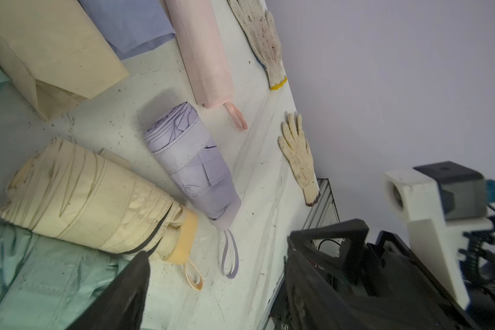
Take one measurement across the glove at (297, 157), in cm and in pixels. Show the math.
Real span ≈ 21.1 cm
Edges: (287, 119), (310, 206)
Span in the image = √((310 − 287)² + (206 − 119)²) = 90 px
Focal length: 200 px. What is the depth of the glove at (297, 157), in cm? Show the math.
Distance from the camera = focal length × real span ÷ span in the image = 200 × 21.1 ÷ 90 = 46.9 cm
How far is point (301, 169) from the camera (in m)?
0.488
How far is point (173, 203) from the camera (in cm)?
20.6
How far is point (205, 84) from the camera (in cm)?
25.9
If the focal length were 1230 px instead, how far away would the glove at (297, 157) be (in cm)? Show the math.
Distance from the camera = focal length × real span ÷ span in the image = 1230 × 21.1 ÷ 90 = 288.4 cm
